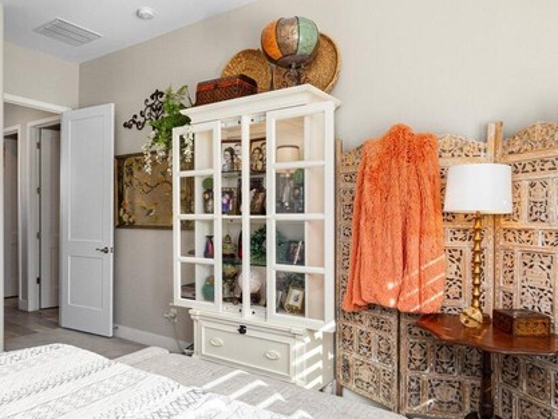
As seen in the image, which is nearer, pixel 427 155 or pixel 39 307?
pixel 427 155

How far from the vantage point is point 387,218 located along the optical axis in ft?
7.76

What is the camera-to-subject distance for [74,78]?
4.48 m

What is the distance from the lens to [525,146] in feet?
7.08

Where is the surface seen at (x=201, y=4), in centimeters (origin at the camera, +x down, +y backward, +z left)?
(-159, -335, 61)

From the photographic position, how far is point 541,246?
2.09m

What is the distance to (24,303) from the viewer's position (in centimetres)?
531

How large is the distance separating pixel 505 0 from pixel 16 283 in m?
6.58

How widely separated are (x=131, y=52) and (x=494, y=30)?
10.3ft

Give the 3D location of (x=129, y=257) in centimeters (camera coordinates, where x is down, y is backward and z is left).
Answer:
(47, -407, 146)

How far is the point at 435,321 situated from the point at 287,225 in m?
1.04

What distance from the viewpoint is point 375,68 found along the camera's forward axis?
275 cm

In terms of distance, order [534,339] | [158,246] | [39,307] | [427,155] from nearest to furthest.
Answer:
[534,339] → [427,155] → [158,246] → [39,307]

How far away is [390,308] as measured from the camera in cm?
244

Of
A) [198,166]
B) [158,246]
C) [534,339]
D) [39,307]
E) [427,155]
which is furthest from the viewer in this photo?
[39,307]

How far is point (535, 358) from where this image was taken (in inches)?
83.5

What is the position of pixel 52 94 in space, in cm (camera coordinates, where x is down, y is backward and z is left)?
(-116, -428, 230)

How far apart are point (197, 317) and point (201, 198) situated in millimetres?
867

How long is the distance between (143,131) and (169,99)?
717 mm

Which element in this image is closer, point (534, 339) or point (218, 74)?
point (534, 339)

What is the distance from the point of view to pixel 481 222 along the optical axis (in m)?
2.24

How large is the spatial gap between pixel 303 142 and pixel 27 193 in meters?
4.42

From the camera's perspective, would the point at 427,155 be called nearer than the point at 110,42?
Yes
